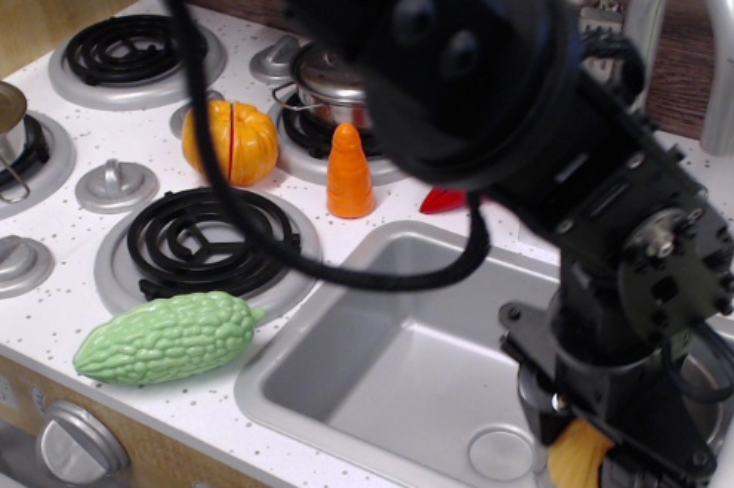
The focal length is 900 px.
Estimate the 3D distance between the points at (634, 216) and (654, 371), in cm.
11.5
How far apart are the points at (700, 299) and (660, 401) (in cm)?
7.2
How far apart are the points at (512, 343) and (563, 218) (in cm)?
15.9
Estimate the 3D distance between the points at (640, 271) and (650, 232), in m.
0.012
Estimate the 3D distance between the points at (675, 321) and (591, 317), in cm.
2.5
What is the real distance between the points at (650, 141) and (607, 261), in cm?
3.9
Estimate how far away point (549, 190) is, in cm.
21.0
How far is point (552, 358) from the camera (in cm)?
34.5
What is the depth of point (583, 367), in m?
0.292
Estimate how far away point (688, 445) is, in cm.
32.0
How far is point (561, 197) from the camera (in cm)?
21.7
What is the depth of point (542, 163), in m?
0.201
